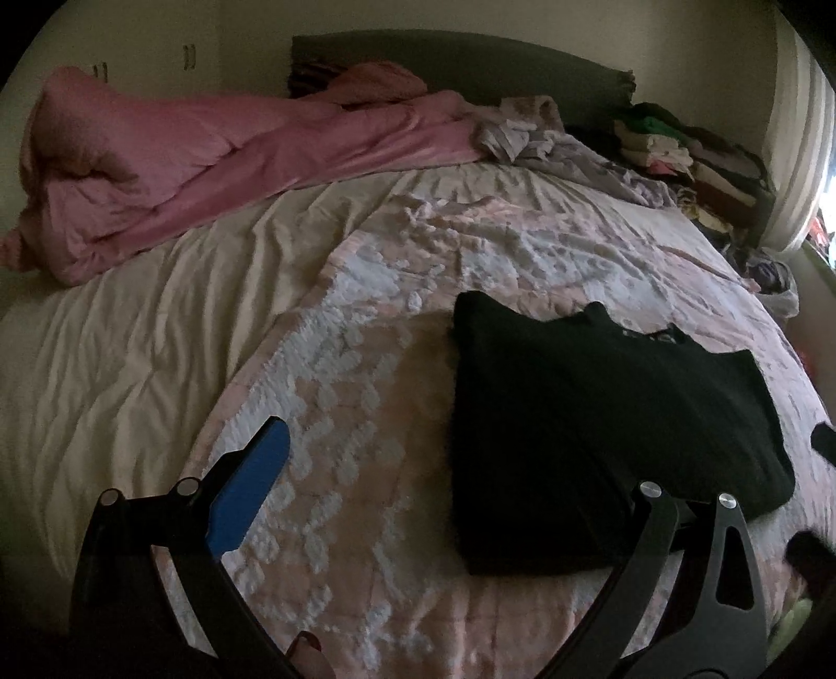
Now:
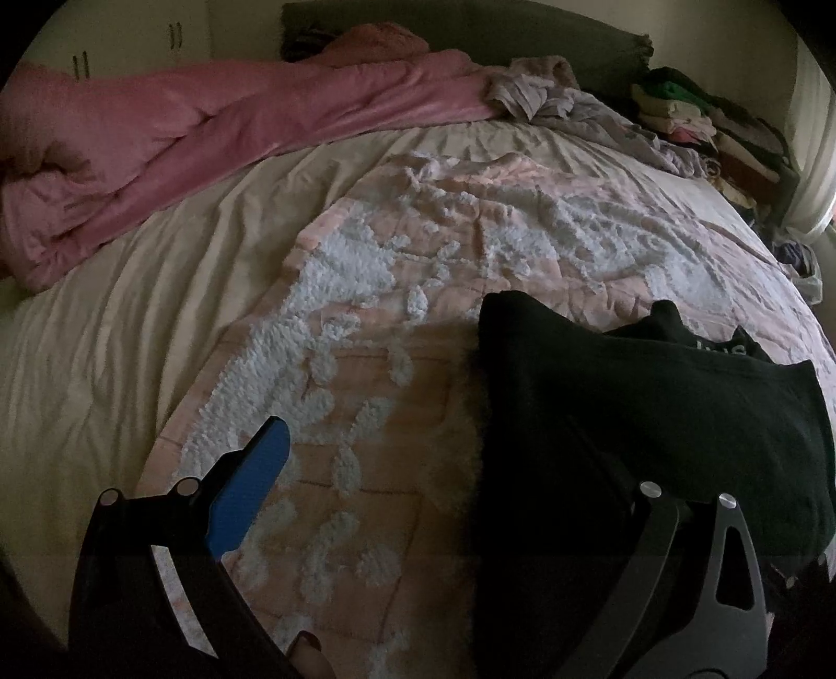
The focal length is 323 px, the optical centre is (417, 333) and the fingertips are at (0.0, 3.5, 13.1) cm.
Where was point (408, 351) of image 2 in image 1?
[409, 329]
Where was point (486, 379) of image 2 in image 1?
[458, 346]
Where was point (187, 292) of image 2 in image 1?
[241, 290]
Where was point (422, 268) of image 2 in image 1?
[418, 282]
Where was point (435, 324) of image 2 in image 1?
[427, 313]
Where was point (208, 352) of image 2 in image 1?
[267, 329]
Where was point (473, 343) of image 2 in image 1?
[450, 324]
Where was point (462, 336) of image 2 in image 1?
[443, 320]
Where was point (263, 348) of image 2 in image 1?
[311, 325]
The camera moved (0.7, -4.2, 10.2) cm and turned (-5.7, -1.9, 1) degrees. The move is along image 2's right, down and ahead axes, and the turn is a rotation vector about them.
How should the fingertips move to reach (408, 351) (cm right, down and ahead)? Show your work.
In image 1: (409, 329)
Lens distortion: small
Corrected for the turn = (409, 329) rotated by (5.7, 1.9, -1) degrees = (419, 297)
Disparity in y = 297 - 351 = -54 px
Pixels from centre = 297 - 333 = -36 px
Depth = (focal length * move down - pixels from centre * move ahead) / disparity = (323 * (-4.2) - (-36) * 10.2) / (-54) = (-1356.6 - (-367.2)) / (-54) = -989.4 / (-54) = 18.3 cm
Right of the camera = (x - centre x) * depth / focal length = (408 - 417) * 18.3 / 323 = -0.5 cm
Down from the camera = (y - centre y) * depth / focal length = (351 - 333) * 18.3 / 323 = 1.0 cm
Offset = (right, down, depth) - fingertips = (-0.5, 1.0, 18.3) - (0.0, 3.5, 13.1) = (-0.5, -2.5, 5.2) cm
If I closed now, would that point be between the fingertips? no
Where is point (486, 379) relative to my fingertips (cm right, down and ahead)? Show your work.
In image 1: (458, 346)
Lens distortion: small
Corrected for the turn = (458, 346) rotated by (5.7, 1.9, -1) degrees = (469, 313)
Disparity in y = 313 - 379 = -66 px
Pixels from centre = 313 - 333 = -20 px
Depth = (focal length * move down - pixels from centre * move ahead) / disparity = (323 * (-4.2) - (-20) * 10.2) / (-66) = (-1356.6 - (-204)) / (-66) = -1152.6 / (-66) = 17.5 cm
Right of the camera ≈ 3.9 cm
Down from the camera ≈ 2.6 cm
Offset = (right, down, depth) - fingertips = (3.9, 2.6, 17.5) - (0.0, 3.5, 13.1) = (3.9, -0.9, 4.4) cm
If I closed now, would that point be between the fingertips? no
